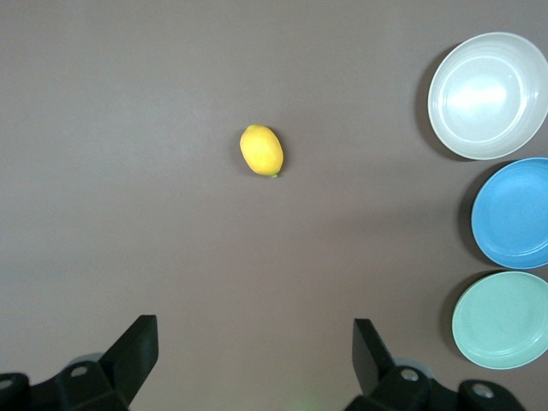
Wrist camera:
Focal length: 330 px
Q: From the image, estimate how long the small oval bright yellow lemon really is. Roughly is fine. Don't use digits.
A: three inches
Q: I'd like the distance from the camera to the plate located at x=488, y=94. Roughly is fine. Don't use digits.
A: twenty-two inches
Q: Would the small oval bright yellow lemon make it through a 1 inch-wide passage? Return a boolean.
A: false
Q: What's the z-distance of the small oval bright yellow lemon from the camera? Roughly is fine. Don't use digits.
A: twenty inches
